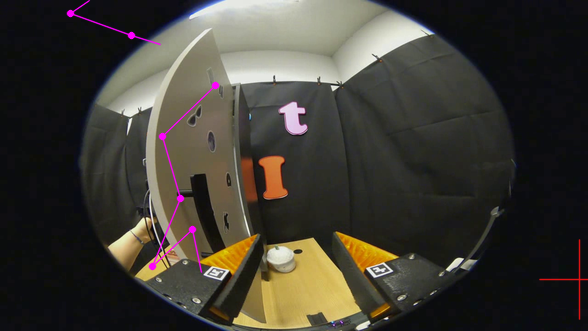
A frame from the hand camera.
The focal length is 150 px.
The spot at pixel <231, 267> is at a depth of 7.6cm.
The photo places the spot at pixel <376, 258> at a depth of 7.6cm.
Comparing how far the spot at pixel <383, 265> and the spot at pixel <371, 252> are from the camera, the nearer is the spot at pixel <383, 265>.
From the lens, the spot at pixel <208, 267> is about 6.2cm away.
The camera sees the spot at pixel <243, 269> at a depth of 7.8cm.
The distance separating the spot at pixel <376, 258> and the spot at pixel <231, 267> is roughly 10.7cm.
